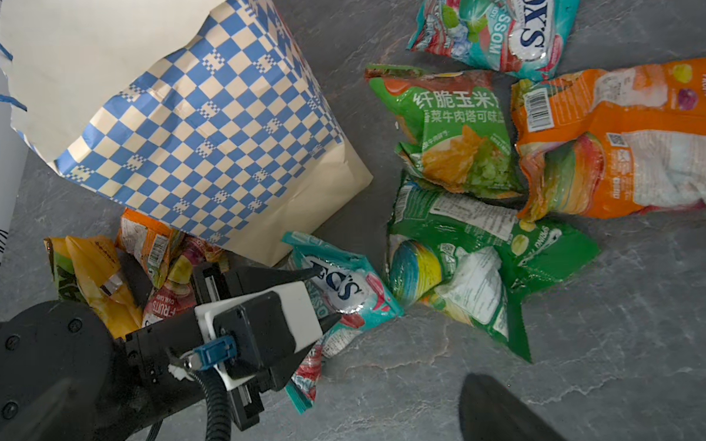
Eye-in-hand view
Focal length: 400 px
Question: how far apart the spot at pixel 282,80 and the spot at pixel 497,371
(in mm) Format: JSON
Answer: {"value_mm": 278}

Question: Depth of the spot at pixel 682,175 from the viewer? (in mm) Format: JSON
Answer: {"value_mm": 322}

Question: The spot at pixel 282,80 further away than the spot at pixel 303,433? Format: JSON
Answer: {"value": false}

Question: what depth is the spot at pixel 497,371 at
(in mm) Format: JSON
Answer: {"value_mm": 365}

Question: Quick one: depth of the spot at pixel 584,17? (in mm) Format: JSON
Answer: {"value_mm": 400}

